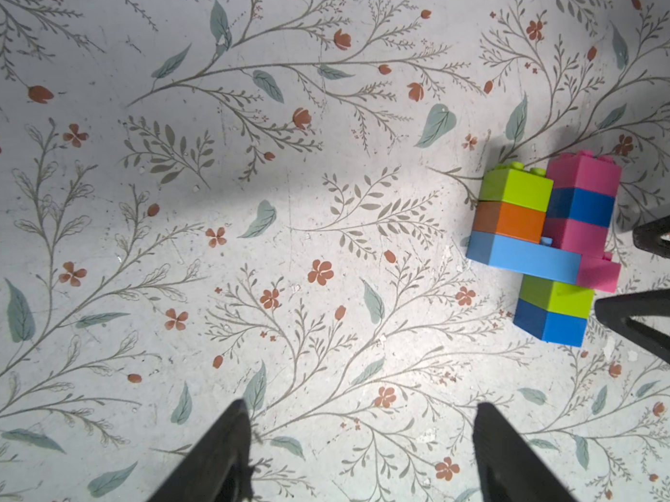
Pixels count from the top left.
Cam view up-or-down from the tool axis for the pink brick seen at (585, 172):
Up
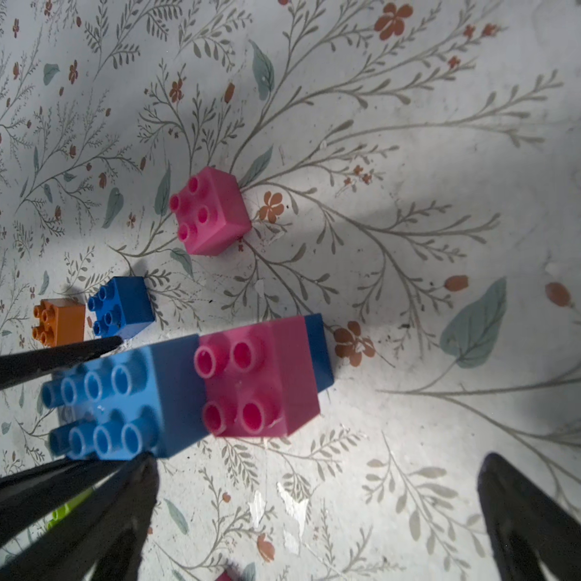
Cam view up-or-down from the tool axis for the pink brick seen at (207, 206):
Up
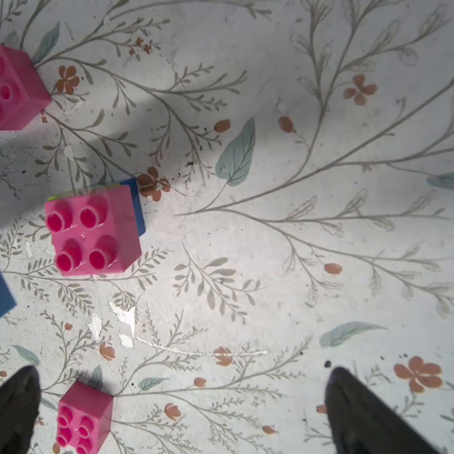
Cam view up-or-down from the tool axis for the pink square seen at (91, 222):
Up
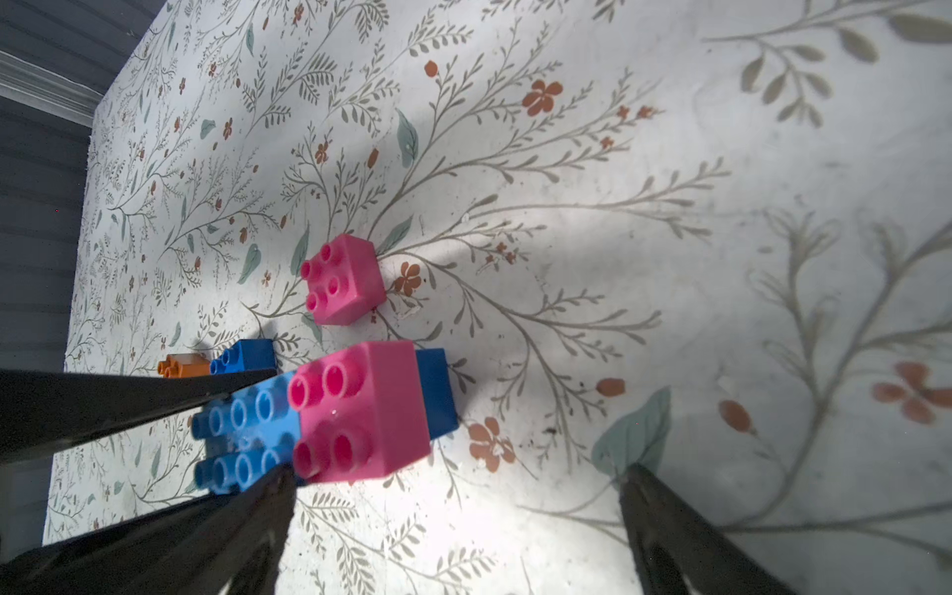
Cam view up-or-down from the tool axis for the pink brick seen at (355, 393):
Up
